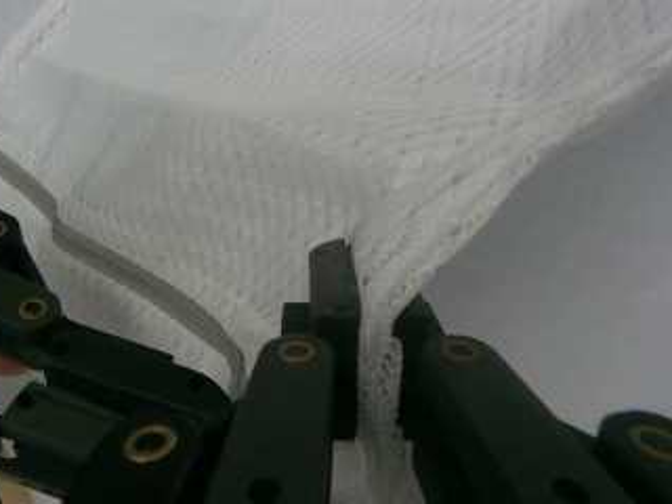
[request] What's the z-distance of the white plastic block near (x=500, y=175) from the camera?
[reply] There isn't a white plastic block in this view.
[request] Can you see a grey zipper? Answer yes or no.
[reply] yes
